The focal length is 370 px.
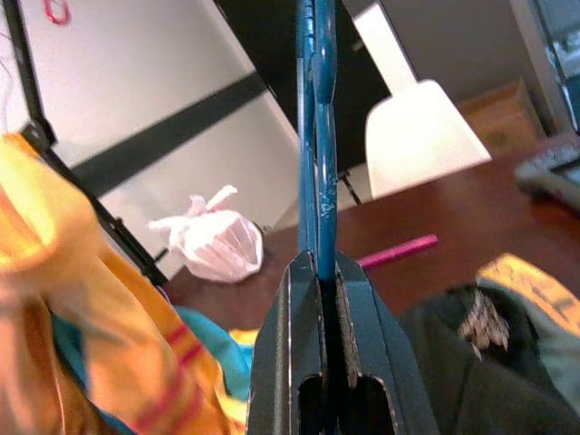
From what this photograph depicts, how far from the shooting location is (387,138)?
1.104 m

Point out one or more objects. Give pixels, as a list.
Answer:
- blue hanger [316,135]

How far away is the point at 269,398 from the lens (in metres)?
0.062

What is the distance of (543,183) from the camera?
36.6 centimetres

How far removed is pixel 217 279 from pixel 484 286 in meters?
0.539

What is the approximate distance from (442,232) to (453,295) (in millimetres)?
185

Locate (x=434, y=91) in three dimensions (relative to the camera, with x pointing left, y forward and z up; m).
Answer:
(-0.386, 0.968, 0.325)

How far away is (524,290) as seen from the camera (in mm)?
260

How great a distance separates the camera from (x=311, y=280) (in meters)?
0.085

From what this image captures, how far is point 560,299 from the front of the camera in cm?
24.9

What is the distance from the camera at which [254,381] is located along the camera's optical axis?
6.6 centimetres

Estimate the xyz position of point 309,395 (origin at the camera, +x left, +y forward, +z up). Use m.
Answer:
(-0.004, 0.066, -0.033)

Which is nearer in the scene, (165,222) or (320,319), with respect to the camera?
(320,319)

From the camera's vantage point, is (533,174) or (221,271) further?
(221,271)

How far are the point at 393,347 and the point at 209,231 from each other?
632 millimetres

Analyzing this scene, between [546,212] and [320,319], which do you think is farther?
[546,212]

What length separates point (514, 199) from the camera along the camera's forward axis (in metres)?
0.414

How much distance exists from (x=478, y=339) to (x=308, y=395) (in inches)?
8.60
